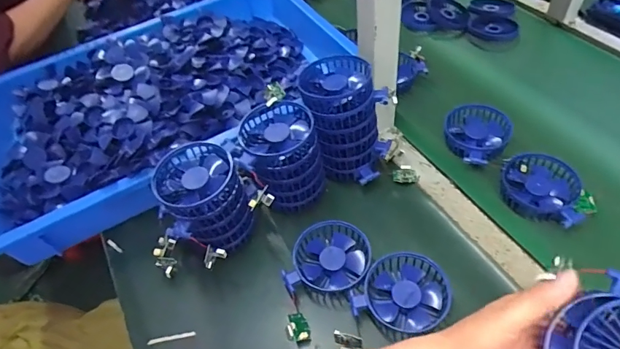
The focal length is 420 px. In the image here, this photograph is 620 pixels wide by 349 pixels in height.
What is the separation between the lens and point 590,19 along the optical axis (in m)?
0.73

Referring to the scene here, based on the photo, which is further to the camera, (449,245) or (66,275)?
(66,275)

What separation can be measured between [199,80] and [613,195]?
1.932ft

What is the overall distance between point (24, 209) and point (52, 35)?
499mm

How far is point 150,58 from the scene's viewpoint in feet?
2.18

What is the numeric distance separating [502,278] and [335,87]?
0.28 metres

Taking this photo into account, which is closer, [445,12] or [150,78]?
[150,78]

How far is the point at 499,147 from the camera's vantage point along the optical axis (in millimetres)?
567

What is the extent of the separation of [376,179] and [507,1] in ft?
1.64

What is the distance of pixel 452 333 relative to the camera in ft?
1.10

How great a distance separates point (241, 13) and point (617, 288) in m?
0.72

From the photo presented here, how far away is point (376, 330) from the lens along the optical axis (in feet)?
1.52

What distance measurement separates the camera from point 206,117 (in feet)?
1.86

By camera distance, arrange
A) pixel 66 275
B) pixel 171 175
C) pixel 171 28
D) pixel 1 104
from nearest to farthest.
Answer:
pixel 171 175 < pixel 1 104 < pixel 171 28 < pixel 66 275

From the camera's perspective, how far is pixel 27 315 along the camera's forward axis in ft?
3.48

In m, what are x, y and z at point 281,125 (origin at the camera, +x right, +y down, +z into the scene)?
(-0.033, -0.058, 0.496)

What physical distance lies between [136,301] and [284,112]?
28.4 centimetres

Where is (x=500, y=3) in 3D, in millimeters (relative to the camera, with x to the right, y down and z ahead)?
(362, -326, 797)

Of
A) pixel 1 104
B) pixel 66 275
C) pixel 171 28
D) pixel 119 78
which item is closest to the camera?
pixel 119 78

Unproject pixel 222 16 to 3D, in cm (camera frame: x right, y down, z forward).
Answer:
(-15.7, -28.3, 74.9)

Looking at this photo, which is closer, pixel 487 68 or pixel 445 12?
pixel 487 68

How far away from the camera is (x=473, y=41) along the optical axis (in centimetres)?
74.3

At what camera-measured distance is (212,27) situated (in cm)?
71.3
